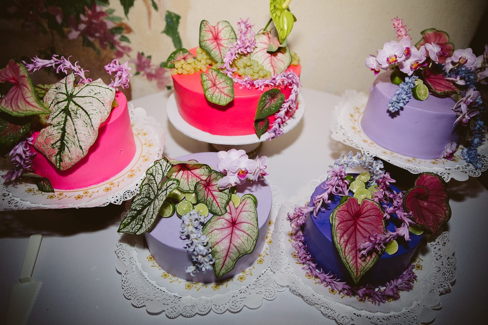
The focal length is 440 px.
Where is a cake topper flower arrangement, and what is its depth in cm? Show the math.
Pixel: (197, 206)
Edge pixels: (137, 194), (257, 219)
Span in the image = sqrt((257 - 137)^2 + (219 - 194)^2) = 123 px
Actual span ≈ 23.0 cm
Depth = focal length * actual span / span in the image = 440 * 23.0 / 123 = 82.3 cm
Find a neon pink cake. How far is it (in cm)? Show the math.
Pixel: (220, 114)
Edge pixels: (176, 102), (294, 112)
Span in the image = sqrt((294 - 176)^2 + (112 - 102)^2) = 118 px
Actual span ≈ 27.3 cm
Depth = focal length * actual span / span in the image = 440 * 27.3 / 118 = 101.8 cm
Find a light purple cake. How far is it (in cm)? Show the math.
Pixel: (176, 247)
Edge pixels: (158, 263), (270, 188)
Span in the image = sqrt((270 - 158)^2 + (263 - 188)^2) = 135 px
Actual span ≈ 26.4 cm
Depth = focal length * actual span / span in the image = 440 * 26.4 / 135 = 86.0 cm
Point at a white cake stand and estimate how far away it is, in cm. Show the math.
Pixel: (228, 140)
Edge pixels: (173, 126), (294, 127)
Span in the image = sqrt((294 - 173)^2 + (127 - 126)^2) = 121 px
Actual span ≈ 29.0 cm
Depth = focal length * actual span / span in the image = 440 * 29.0 / 121 = 105.5 cm
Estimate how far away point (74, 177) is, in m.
0.864
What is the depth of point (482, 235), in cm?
99.4
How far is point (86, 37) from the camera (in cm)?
129.6
